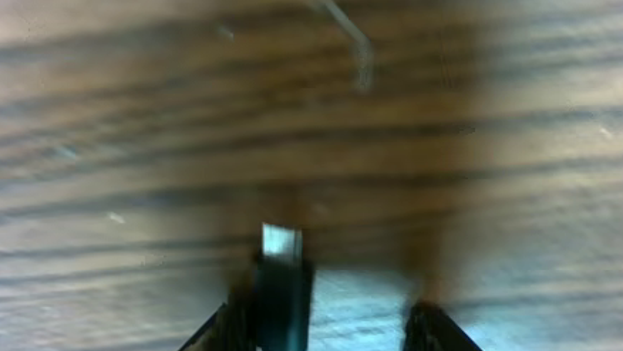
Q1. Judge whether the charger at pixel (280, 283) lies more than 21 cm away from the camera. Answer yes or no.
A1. No

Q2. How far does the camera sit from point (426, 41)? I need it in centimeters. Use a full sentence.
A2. In this image, the depth of point (426, 41) is roughly 7.6 cm.

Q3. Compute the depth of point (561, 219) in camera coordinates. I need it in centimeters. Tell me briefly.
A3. The distance from the camera to point (561, 219) is 8.5 cm.

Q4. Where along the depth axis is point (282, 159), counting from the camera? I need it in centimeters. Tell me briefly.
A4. The image puts point (282, 159) at a depth of 8.7 cm.

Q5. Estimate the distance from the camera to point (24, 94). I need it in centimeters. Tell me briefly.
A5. The image puts point (24, 94) at a depth of 8.7 cm.

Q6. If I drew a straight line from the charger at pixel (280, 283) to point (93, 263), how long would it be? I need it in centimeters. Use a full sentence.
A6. The direct distance between the charger at pixel (280, 283) and point (93, 263) works out to 3.9 cm.

